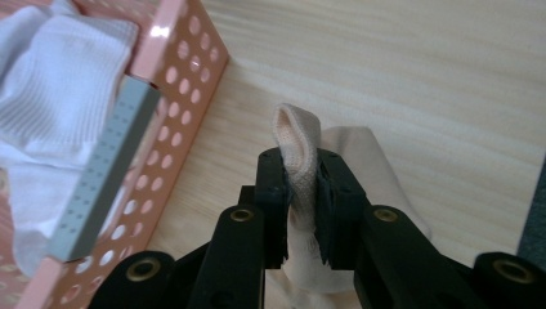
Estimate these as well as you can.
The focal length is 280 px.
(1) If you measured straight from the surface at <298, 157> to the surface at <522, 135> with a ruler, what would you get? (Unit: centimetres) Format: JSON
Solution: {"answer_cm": 14.8}
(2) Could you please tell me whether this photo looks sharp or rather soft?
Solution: The photo looks rather soft, with little fine detail.
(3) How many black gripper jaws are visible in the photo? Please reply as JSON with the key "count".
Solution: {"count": 2}
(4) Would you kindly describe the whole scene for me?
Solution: A black gripper is holding a piece of beige knitted fabric that looks like a sock, above a pale wood-grain surface. On the left is a pink basket with round holes and a grey-blue handle, with white ribbed socks inside. A strip of something dark teal shows at the right edge.
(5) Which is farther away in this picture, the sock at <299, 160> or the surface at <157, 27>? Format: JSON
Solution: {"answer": "surface at <157, 27>"}
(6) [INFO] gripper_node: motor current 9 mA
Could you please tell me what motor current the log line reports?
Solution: The log line reports a motor current of 9 mA.
